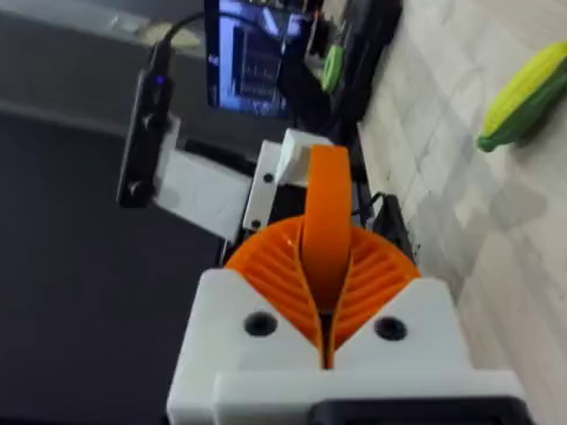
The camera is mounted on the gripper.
What distance separates the spot at column 395, row 380 from the camera? Tell me briefly.
Looks like 0.4ft.
i need the depth for the spot at column 84, row 337
Tell me briefly.
Estimated at 6.6ft.
Is the spot at column 242, row 128 further away from the camera than the spot at column 71, row 370?
yes
what is distance of the spot at column 395, row 178 to the camera
Answer in a sentence.
The camera is 1.9ft from the spot at column 395, row 178.
What's the depth to the spot at column 105, row 82? Tell me briefly.
About 10.3ft.
Please determine how far apart the spot at column 197, row 91 and the spot at column 105, row 82 are. Tell me briefly.
Close to 2.1ft.
What is the depth value of the spot at column 197, row 91? Tell me briefly.
Roughly 10.7ft.
